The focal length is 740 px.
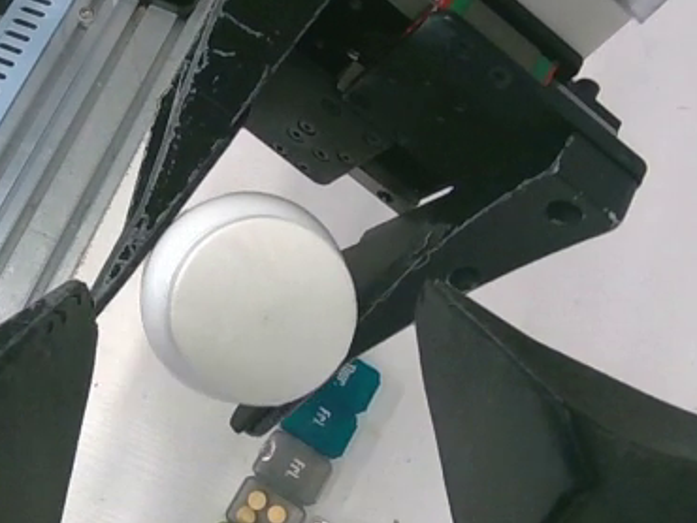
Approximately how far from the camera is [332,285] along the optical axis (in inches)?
6.04

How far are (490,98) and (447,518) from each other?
33.4 cm

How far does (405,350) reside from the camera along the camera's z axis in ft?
1.533

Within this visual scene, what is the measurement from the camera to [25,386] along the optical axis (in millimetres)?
101

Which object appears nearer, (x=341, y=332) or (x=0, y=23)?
(x=341, y=332)

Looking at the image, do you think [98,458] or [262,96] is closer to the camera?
[262,96]

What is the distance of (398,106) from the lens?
0.185 meters

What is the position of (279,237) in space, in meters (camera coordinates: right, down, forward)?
(-0.014, -0.005, 0.150)

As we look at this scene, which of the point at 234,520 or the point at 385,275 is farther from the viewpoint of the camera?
the point at 234,520

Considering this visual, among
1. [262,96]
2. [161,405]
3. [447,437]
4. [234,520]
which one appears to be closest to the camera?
[447,437]

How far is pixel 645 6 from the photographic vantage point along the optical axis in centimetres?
11.4

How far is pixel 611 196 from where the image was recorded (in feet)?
0.538

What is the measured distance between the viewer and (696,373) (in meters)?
0.505

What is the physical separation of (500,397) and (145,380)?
357 millimetres

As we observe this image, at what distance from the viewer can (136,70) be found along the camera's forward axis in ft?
1.587

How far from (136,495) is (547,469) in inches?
14.48

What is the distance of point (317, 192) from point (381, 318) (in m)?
0.296

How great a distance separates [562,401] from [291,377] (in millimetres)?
72

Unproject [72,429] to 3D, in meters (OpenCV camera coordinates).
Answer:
(-0.049, 0.030, 0.127)

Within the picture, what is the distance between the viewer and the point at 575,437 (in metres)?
0.080

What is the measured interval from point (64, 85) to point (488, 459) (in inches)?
17.46

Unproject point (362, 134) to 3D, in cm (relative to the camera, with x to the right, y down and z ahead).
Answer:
(0.4, -3.6, 20.6)

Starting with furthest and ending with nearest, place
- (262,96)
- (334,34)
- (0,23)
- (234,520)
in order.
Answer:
(0,23) → (234,520) → (262,96) → (334,34)
